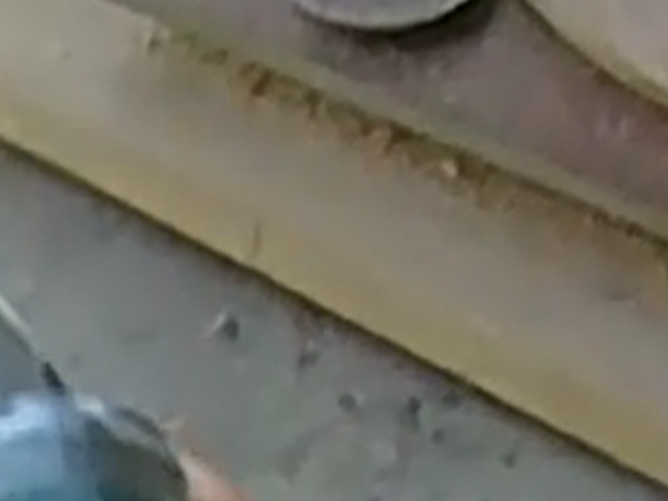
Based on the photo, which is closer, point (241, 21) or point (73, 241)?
point (241, 21)

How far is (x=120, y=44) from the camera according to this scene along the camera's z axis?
96.1 centimetres

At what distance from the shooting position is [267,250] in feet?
2.954

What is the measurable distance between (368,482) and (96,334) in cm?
15.3

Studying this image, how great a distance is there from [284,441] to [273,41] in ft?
0.604

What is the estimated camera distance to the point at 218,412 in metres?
0.888

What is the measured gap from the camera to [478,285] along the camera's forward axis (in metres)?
0.869

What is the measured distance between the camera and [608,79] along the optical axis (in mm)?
822

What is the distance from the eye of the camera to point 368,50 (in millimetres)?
837

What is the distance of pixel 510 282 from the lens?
866 mm

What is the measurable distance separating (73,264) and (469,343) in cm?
21.4

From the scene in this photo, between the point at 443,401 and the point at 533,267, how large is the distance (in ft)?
0.265

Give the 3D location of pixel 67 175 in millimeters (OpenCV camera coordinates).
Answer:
(-136, -38, 968)

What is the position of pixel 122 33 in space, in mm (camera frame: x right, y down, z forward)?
(-108, -110, 962)

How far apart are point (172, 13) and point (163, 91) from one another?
81mm

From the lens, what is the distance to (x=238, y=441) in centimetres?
88.0

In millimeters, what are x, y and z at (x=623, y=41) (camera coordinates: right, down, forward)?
(127, -92, 839)

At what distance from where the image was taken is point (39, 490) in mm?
358

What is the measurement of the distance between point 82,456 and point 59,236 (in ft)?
1.984
